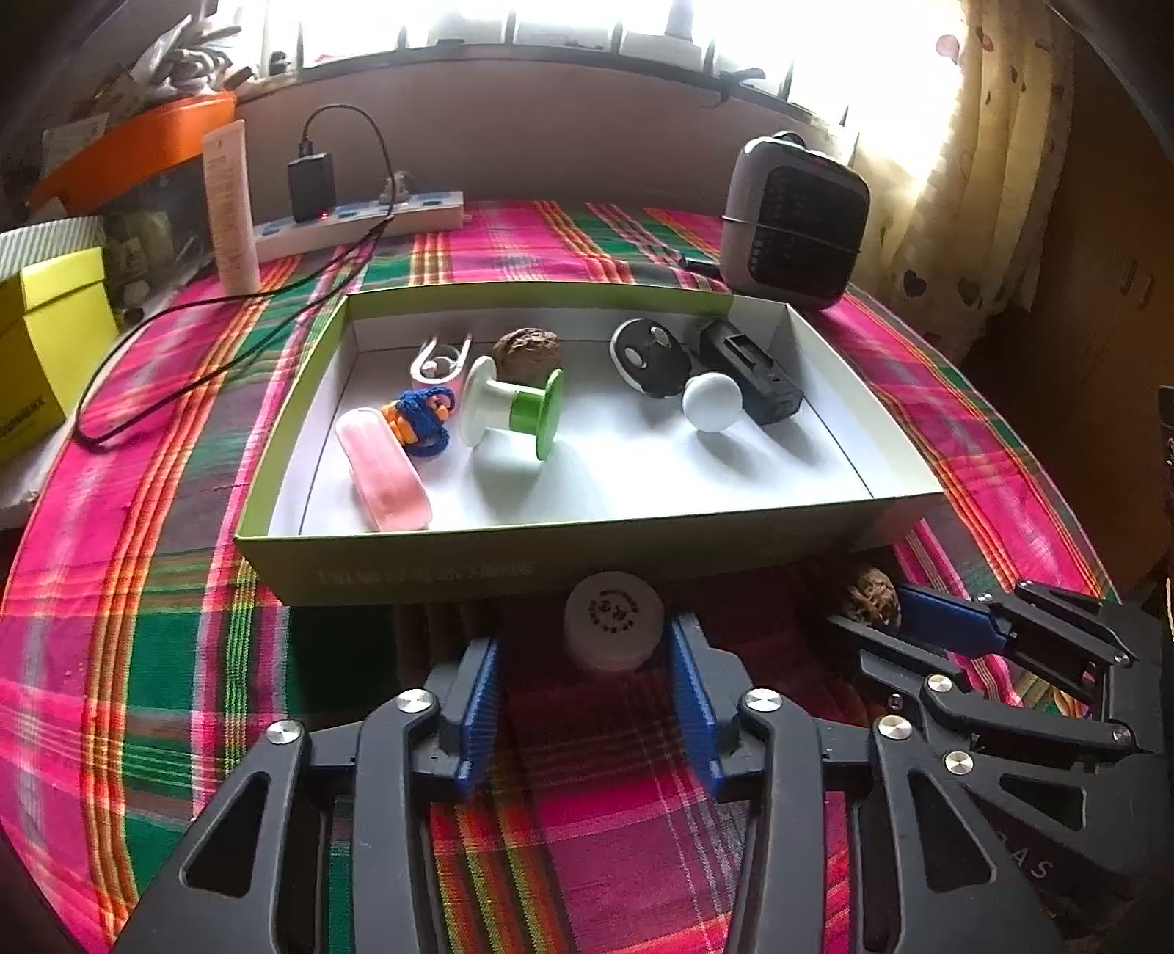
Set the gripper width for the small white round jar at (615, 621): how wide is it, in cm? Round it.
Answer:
Something like 3 cm.
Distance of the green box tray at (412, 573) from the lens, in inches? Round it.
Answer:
Approximately 4 in.
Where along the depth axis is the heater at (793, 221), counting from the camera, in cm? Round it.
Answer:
26 cm from the camera.
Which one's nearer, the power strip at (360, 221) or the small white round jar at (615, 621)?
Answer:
Should be the small white round jar.
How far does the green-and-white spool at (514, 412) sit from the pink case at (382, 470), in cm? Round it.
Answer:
They're about 5 cm apart.
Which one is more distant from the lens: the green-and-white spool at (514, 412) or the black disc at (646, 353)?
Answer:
It's the black disc.
